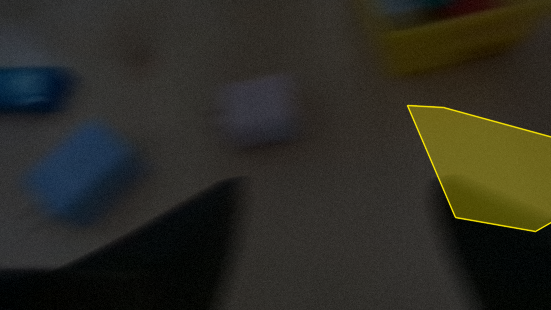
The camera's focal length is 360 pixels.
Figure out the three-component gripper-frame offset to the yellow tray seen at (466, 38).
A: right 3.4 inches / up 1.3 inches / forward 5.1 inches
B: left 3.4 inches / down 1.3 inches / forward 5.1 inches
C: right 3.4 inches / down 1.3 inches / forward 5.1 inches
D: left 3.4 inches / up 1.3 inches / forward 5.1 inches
A
